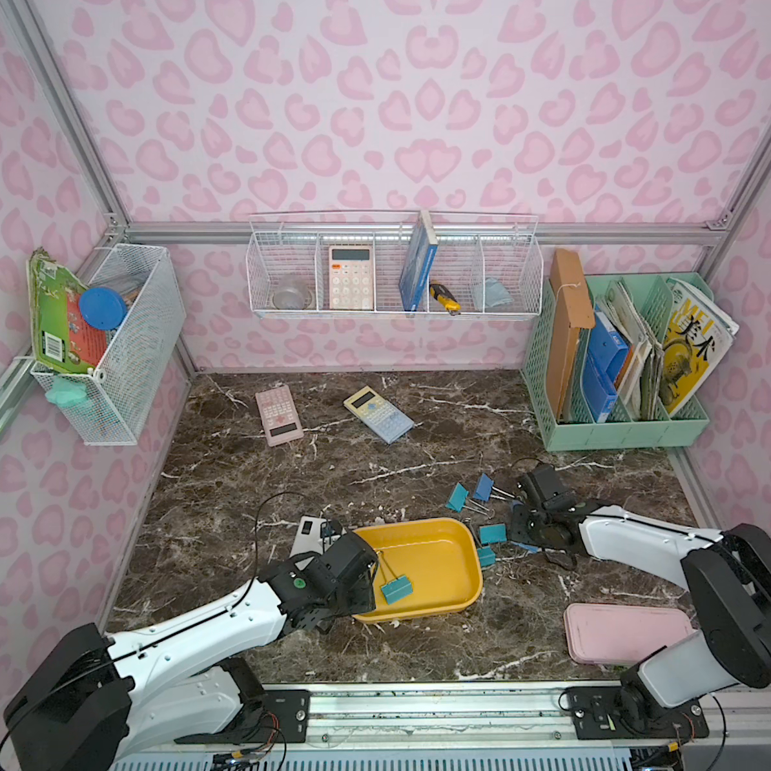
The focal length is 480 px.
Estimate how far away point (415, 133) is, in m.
0.854
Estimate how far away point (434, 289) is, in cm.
99.2
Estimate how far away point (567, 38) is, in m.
0.755
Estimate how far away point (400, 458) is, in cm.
106.2
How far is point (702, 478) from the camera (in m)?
1.068
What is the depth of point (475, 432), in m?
1.108
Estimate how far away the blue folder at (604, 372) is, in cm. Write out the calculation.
Physical span ≈ 20.6 cm
Edge pixels: (595, 421), (612, 322)
Span in the image = √((612 − 595)² + (421 − 322)²) = 100 px
Depth = focal length × physical span ÷ span in the image = 480 × 20.6 ÷ 100 = 98.9 cm
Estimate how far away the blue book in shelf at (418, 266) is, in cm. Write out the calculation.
Physical span ≈ 18.9 cm
Edge pixels: (405, 312), (431, 219)
Span in the image = √((431 − 405)² + (312 − 219)²) = 97 px
Depth = focal length × physical span ÷ span in the image = 480 × 18.9 ÷ 97 = 93.5 cm
